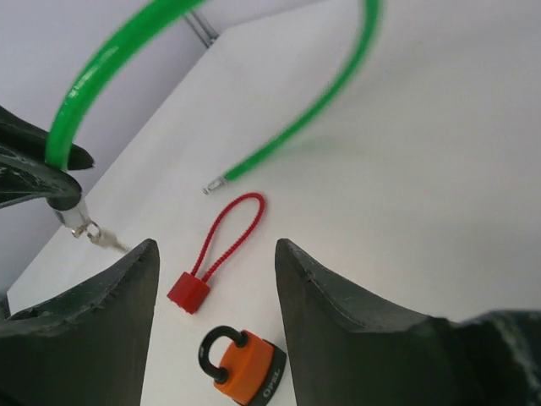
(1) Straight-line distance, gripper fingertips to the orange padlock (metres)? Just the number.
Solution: 0.126
